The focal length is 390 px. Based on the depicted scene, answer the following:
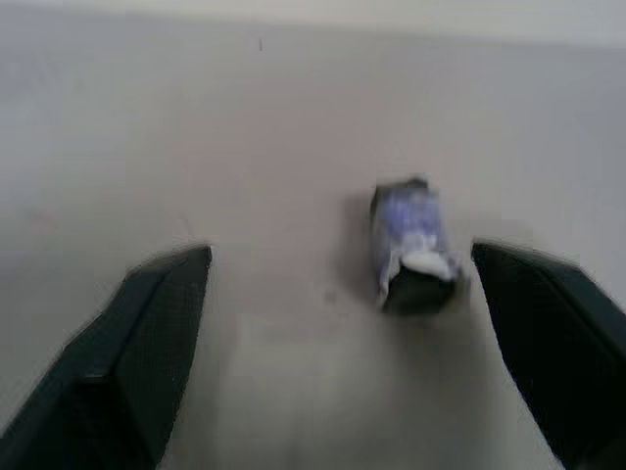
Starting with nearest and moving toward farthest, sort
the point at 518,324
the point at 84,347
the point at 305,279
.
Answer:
1. the point at 84,347
2. the point at 518,324
3. the point at 305,279

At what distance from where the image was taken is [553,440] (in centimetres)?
6.8

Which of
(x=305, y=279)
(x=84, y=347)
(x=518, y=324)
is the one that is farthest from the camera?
(x=305, y=279)

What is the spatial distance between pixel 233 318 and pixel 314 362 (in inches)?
0.91

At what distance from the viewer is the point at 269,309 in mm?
100

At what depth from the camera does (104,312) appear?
65 mm

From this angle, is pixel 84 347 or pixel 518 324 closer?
pixel 84 347

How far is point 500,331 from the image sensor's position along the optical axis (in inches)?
3.35

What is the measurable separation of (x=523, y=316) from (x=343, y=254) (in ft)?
0.163

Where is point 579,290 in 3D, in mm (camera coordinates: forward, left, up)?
(67, -47, -10)

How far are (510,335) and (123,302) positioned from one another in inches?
3.05

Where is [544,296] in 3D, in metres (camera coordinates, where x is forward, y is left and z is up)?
(0.071, -0.043, -0.011)

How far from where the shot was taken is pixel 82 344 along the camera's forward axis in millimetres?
60

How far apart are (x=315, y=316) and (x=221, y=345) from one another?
0.96 inches

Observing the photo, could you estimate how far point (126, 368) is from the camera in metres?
0.057

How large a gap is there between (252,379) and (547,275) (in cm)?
6.5

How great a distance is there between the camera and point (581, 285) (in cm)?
6.8

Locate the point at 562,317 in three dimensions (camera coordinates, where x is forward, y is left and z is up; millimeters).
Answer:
(66, -43, -14)

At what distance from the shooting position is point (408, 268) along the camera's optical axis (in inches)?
3.48

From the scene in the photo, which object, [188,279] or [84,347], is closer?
[84,347]

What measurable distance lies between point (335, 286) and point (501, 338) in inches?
1.65

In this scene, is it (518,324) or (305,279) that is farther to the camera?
(305,279)

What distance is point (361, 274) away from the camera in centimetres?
10.9
